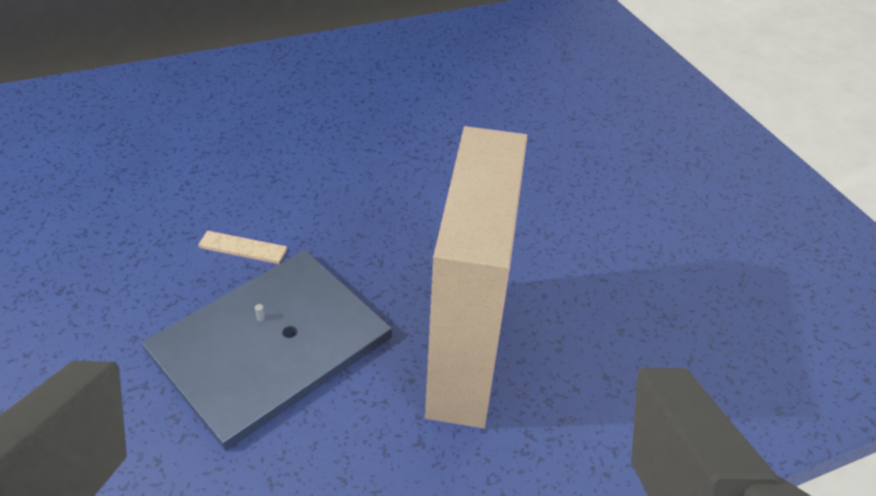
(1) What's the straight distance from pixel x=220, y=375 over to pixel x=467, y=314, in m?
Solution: 0.19
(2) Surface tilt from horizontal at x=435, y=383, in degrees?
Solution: 90
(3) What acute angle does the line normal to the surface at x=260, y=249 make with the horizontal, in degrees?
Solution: 90
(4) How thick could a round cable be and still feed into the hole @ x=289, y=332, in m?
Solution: 0.01
